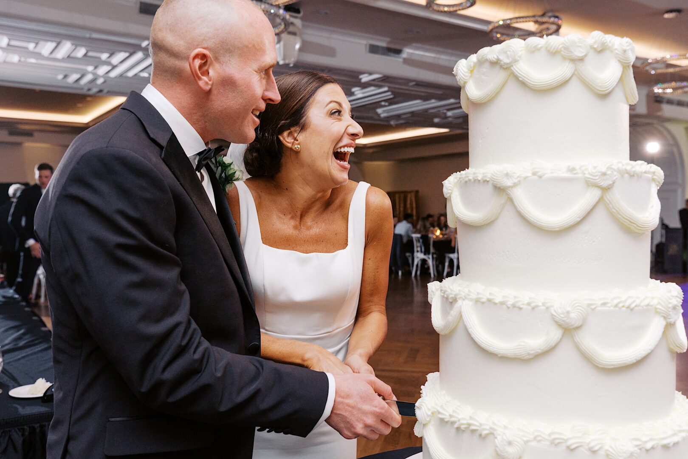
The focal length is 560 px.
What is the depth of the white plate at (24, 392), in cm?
232.0
